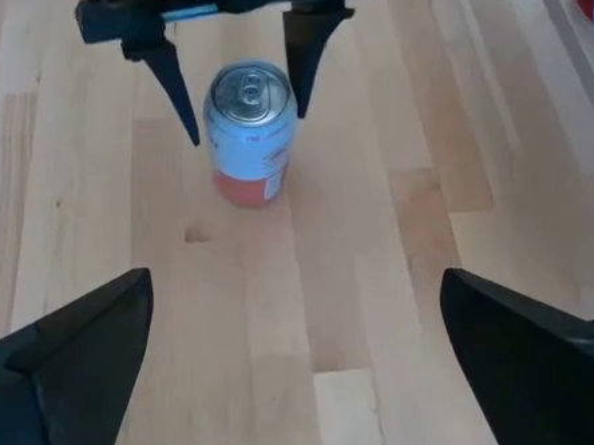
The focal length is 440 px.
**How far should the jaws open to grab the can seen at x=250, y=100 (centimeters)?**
6.1 cm

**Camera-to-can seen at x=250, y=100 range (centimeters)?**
28.6 cm

